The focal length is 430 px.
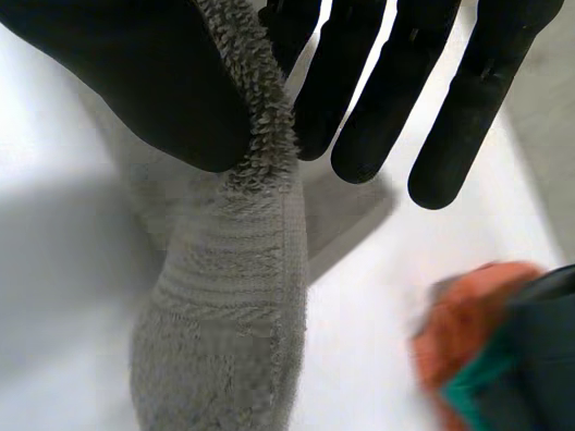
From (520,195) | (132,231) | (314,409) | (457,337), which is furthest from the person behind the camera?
(520,195)

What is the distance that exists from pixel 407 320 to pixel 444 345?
0.037 metres

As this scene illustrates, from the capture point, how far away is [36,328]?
0.711 feet

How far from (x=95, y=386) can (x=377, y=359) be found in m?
0.216

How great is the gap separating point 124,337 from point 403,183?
300 millimetres

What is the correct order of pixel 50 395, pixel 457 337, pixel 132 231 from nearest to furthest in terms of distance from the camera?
pixel 50 395, pixel 132 231, pixel 457 337

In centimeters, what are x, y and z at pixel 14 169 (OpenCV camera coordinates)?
(-14.3, -2.4, 22.7)

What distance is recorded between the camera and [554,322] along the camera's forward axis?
0.863 ft

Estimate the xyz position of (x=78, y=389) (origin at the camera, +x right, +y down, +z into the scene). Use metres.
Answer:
(-0.105, 0.087, 0.222)

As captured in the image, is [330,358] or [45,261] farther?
[330,358]

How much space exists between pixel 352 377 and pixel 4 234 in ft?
0.822

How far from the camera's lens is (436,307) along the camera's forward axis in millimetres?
391

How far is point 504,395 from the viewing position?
0.940ft

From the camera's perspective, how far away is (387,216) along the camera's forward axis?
1.325ft

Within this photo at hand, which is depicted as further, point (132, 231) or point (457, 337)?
point (457, 337)

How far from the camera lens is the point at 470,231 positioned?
1.631 ft

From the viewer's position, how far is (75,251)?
0.235 meters

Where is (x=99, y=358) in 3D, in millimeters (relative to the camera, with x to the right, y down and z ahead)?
(-98, 75, 231)

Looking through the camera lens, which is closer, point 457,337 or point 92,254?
point 92,254

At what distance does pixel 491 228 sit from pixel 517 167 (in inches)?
6.85

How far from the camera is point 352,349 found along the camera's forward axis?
13.37 inches

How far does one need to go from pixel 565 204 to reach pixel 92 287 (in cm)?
65.2

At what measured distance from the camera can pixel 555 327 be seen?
0.263m
